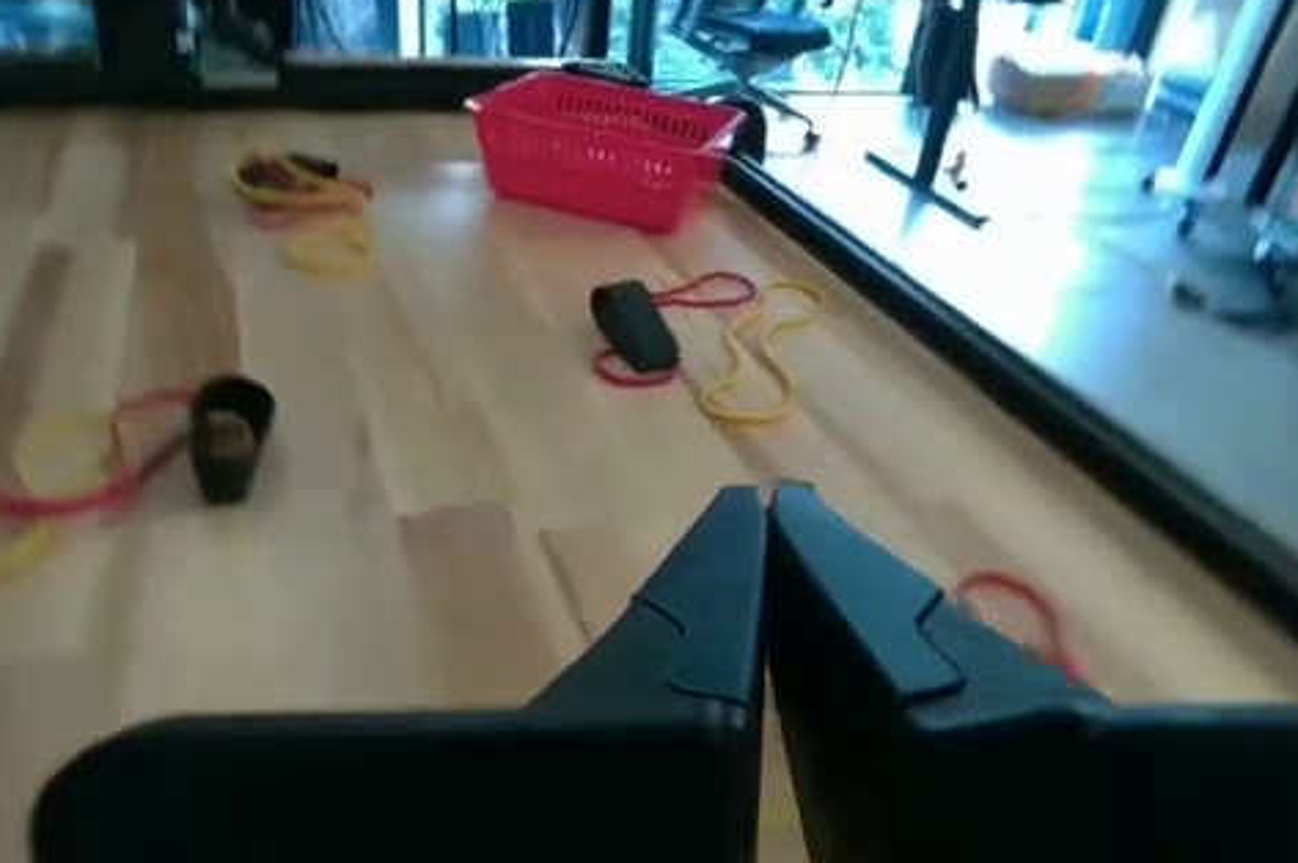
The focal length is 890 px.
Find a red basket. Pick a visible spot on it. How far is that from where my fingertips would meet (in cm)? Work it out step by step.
Where the fingertips would meet: pixel (773, 520), depth ≈ 10.9 cm
Red basket: pixel (600, 149), depth ≈ 52.6 cm
Forward = object depth - fingertip depth = 52.6 - 10.9 = 41.7 cm
Right of the fingertips ≈ -6.2 cm
Down from the fingertips ≈ -14.8 cm
Straight-line distance = sqrt(forward^2 + right^2 + down^2) = sqrt(41.7^2 + (-6.2)^2 + (-14.8)^2) = 44.7 cm
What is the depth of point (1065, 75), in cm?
434.0
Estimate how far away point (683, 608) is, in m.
0.07
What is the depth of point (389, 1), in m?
3.03
